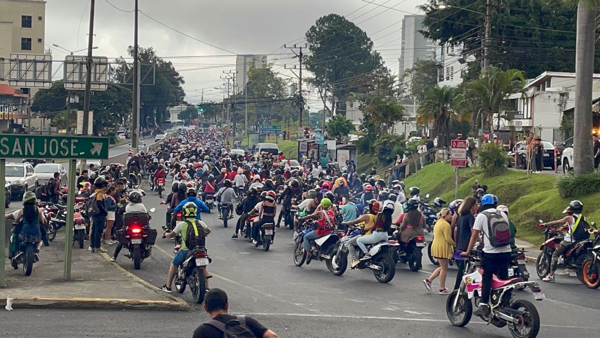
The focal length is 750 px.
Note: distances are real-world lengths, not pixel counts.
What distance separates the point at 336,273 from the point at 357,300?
2.75 m

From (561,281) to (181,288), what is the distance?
7.84 metres

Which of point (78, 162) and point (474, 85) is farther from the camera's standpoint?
point (78, 162)

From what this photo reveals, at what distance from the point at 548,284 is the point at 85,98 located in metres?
29.6

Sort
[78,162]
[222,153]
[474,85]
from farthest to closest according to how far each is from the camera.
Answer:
[222,153] > [78,162] > [474,85]

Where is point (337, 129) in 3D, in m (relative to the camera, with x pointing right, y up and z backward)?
(3.49, 3.66, -70.12)

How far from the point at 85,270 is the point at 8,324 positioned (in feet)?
16.2

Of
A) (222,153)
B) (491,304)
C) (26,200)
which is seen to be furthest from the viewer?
(222,153)

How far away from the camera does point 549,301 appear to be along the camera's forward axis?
13.0m

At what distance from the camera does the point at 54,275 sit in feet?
46.9

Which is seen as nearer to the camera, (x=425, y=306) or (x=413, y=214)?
(x=425, y=306)

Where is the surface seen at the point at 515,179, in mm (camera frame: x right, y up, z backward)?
(8547, -424, -29766)

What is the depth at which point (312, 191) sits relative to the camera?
20.9 m

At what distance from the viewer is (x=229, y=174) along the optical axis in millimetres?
33844

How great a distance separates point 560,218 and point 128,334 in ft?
54.9

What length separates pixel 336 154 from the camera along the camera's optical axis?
51.3 m

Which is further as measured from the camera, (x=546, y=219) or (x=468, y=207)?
(x=546, y=219)

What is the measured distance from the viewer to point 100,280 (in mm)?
13469

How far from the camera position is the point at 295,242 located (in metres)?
20.6

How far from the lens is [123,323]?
1017 cm

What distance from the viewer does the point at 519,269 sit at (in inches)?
519

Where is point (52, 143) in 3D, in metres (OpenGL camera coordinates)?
(-4.26, 0.44, -12.94)

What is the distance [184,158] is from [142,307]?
129ft
